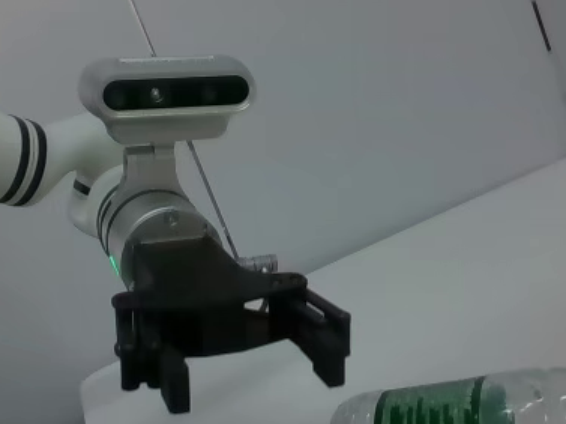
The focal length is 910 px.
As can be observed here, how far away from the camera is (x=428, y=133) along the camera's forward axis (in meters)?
0.980

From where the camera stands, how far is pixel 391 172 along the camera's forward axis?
0.976m

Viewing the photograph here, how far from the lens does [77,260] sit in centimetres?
90.8

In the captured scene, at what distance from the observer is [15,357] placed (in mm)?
902

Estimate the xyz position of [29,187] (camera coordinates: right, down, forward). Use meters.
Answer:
(-0.161, -0.016, 0.571)

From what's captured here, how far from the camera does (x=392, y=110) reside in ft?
3.176

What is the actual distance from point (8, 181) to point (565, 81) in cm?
65.3

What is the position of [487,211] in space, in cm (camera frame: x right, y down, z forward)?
(20.8, -0.1, 93.8)

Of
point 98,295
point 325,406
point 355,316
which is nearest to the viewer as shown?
point 325,406

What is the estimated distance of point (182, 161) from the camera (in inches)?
36.45

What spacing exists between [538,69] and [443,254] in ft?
0.895

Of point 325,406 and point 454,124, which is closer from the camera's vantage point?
point 325,406

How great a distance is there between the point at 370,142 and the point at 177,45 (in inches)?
8.88

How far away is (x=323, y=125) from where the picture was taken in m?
0.953

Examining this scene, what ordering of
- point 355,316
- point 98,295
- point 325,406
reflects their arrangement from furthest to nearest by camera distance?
point 98,295
point 355,316
point 325,406

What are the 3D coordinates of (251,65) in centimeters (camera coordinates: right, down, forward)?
(-3.2, -15.0, 92.9)

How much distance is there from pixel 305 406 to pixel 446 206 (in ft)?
1.385

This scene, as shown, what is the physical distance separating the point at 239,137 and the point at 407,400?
0.531 m

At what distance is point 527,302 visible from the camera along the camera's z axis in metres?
0.667

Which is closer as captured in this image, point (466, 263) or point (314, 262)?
point (466, 263)

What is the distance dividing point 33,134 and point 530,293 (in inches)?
14.78

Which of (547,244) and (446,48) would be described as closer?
(547,244)

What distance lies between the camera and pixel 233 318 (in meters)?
0.440
